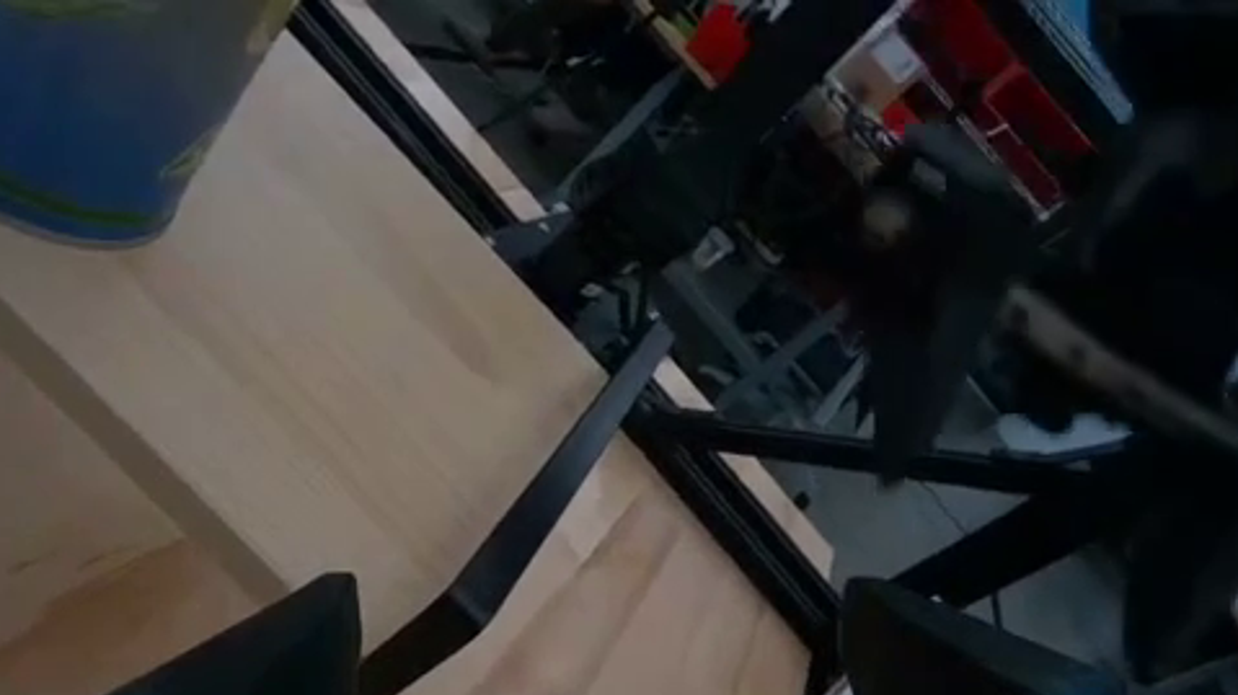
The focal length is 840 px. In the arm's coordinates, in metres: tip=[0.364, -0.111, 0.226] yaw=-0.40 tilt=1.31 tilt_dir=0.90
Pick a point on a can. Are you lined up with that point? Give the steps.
Can: at (52, 102)
Where the gripper would land if lowered straight down: below the picture
Offset right in the picture ≈ -0.100 m
Offset up in the picture ≈ 0.104 m
Picture right, in the arm's axes = (cos(yaw), sin(yaw)) = (cos(-0.40), sin(-0.40)) = (0.921, -0.389)
Picture up, in the arm's axes = (-sin(yaw), cos(yaw)) = (0.389, 0.921)
Move = offset right × picture right + offset up × picture up = -0.100 × (0.921, -0.389) + 0.104 × (0.389, 0.921) = (-0.052, 0.135) m
Target = tip + move = (0.364, -0.111) + (-0.052, 0.135) = (0.312, 0.024) m
Distance to move = √((-0.052)² + 0.135²) = 0.145 m
Lined up (within 0.02 m)? 0.145 ≥ 0.02, so no
